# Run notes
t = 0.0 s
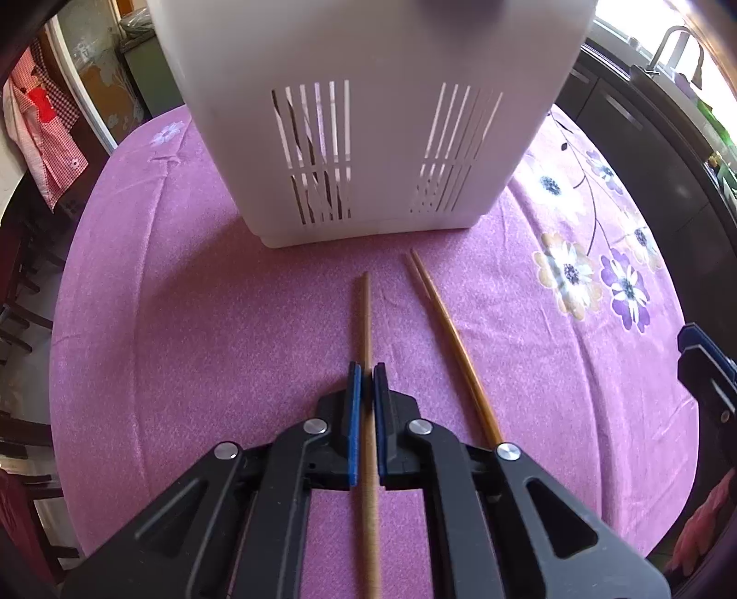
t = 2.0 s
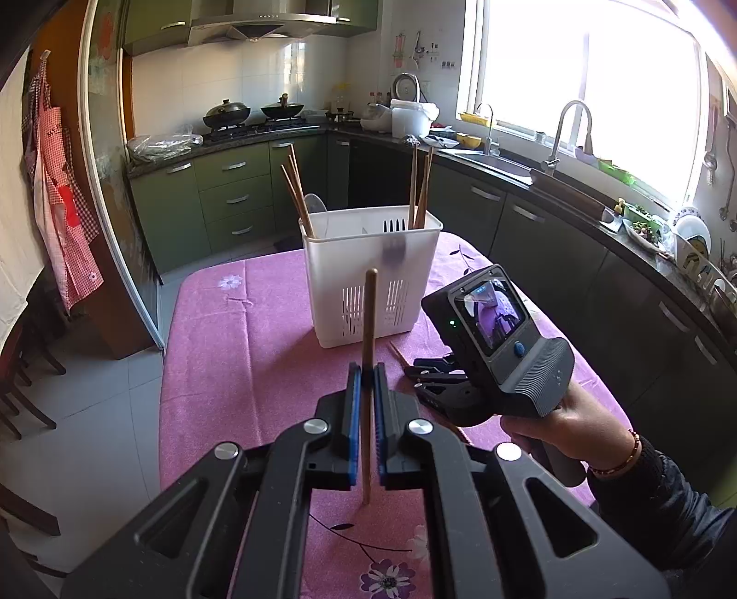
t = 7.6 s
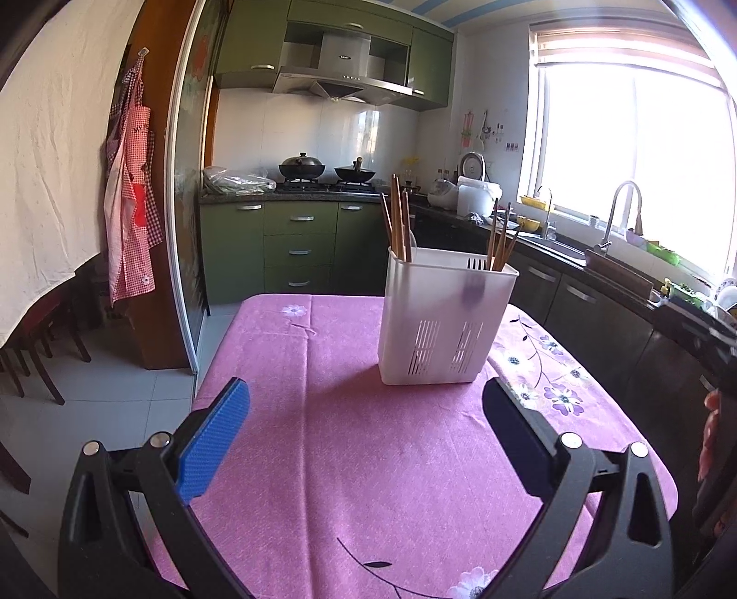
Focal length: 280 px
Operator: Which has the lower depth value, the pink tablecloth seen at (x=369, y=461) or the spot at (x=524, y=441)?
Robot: The spot at (x=524, y=441).
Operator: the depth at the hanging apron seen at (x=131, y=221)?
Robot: About 30.2 inches.
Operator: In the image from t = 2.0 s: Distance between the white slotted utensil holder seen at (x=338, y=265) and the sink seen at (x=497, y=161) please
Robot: About 51.9 inches.
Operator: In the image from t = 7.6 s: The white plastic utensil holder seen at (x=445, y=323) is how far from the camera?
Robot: About 11.7 inches.
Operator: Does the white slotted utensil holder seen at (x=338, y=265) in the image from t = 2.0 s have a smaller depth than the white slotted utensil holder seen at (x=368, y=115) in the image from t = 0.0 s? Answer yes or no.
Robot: No.
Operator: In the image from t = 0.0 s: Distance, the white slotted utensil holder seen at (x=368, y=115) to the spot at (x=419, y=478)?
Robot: About 4.4 inches.
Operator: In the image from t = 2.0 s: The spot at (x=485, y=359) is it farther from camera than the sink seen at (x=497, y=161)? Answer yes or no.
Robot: No.
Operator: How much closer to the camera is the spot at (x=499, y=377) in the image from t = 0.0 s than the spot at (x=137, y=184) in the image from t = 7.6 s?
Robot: 24.0 inches.
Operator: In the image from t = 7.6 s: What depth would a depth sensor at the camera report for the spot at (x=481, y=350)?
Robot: About 12.8 inches.
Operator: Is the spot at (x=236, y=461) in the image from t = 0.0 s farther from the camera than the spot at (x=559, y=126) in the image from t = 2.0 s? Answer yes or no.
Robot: No.
